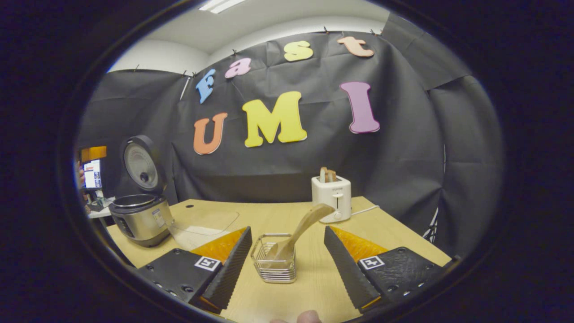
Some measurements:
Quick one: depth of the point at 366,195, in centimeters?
65.7 cm

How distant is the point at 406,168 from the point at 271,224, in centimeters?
69.3 cm

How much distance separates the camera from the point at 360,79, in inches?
20.9 in

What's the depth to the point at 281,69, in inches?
26.9 in

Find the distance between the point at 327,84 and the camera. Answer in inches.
23.5 in

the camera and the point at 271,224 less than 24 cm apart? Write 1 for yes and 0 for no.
0

